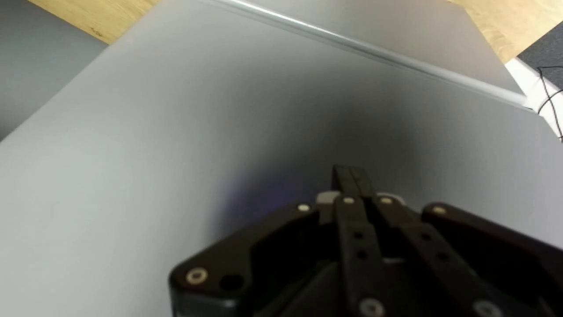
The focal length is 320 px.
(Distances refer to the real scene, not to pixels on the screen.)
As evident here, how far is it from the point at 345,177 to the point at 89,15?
76.5 centimetres

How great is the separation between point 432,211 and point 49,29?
3.096 ft

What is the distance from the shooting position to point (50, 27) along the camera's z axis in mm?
757

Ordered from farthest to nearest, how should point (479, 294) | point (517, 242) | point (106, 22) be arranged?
point (106, 22) → point (517, 242) → point (479, 294)

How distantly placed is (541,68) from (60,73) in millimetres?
1205

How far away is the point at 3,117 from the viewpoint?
92.9 cm

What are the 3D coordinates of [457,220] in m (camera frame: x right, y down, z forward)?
(0.060, 0.021, 0.111)

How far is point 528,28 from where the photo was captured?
1.961 ft

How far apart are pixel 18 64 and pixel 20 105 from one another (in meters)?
0.137

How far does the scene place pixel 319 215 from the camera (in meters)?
0.122

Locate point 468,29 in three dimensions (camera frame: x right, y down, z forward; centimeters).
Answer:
(28.2, -19.9, 49.3)

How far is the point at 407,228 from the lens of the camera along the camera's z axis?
10.1 cm

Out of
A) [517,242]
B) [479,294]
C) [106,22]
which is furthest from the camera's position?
[106,22]

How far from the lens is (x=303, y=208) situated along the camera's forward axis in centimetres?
12.1

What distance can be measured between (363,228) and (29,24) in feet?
3.157

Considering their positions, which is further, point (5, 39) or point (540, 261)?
point (5, 39)

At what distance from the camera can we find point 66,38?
0.777m

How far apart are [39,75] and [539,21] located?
1132mm

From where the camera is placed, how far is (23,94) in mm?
885

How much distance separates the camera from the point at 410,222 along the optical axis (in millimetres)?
109

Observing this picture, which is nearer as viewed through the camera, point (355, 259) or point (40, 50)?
point (355, 259)

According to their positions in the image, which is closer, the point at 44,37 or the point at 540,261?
the point at 540,261

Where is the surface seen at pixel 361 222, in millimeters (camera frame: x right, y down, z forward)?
(25, 20, 105)
